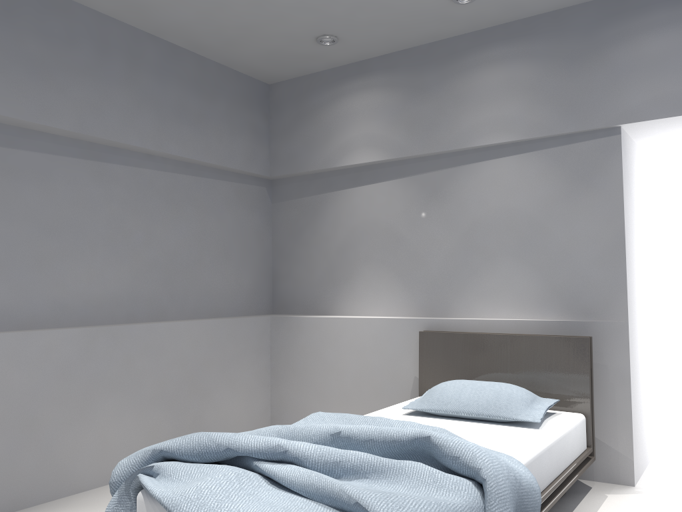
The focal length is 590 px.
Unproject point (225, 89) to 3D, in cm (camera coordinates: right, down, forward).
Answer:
(-85, -123, 434)

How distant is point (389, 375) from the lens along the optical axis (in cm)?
396

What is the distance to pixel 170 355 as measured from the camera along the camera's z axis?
147 inches

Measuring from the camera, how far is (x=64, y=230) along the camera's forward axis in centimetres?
339

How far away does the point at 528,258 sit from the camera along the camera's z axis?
11.9ft

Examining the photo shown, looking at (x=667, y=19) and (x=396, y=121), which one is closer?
(x=667, y=19)

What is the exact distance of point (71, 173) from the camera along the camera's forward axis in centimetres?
344

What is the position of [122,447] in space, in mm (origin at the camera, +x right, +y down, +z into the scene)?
(-1280, 1116, 3455)

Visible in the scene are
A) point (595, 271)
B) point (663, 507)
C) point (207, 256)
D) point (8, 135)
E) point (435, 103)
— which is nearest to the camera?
point (663, 507)

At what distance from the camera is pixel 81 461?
326 centimetres

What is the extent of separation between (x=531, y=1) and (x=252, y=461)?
2944mm

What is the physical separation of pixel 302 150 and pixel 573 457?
284 cm

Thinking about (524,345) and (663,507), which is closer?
(663,507)

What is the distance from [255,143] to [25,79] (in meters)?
1.79

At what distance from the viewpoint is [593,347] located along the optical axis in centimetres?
336

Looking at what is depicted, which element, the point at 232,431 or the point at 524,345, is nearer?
the point at 524,345

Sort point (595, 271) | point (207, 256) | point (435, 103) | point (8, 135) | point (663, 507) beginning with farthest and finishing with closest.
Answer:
point (207, 256), point (435, 103), point (595, 271), point (8, 135), point (663, 507)

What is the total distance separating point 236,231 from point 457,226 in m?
1.68

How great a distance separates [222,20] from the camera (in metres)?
3.62

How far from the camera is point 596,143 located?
341cm

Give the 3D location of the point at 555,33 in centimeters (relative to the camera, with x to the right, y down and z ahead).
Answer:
(128, -133, 353)

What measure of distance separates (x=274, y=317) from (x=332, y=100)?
1680 mm

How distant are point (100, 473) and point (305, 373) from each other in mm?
1494
